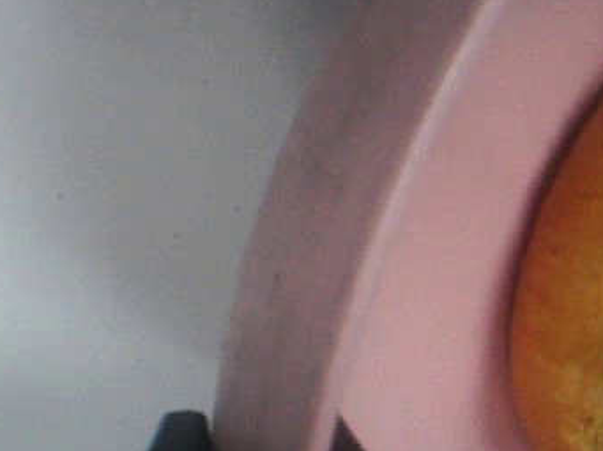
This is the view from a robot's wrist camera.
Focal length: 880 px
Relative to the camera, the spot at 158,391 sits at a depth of 23.8 cm.
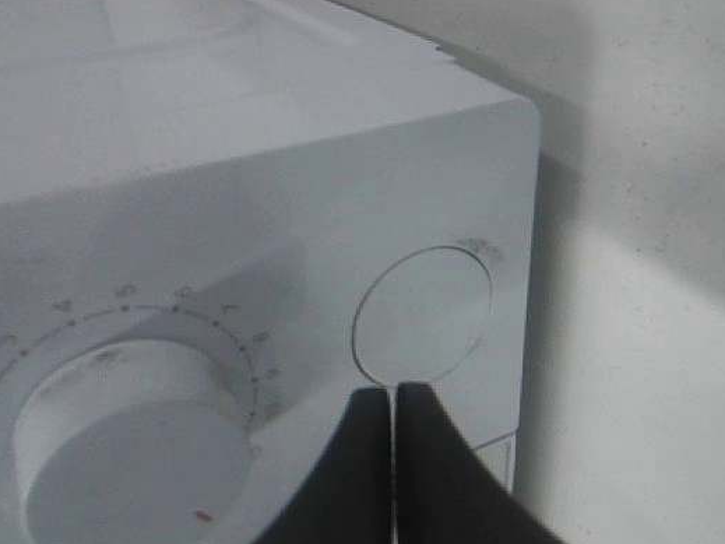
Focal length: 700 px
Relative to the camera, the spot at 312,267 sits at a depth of 12.8 cm.
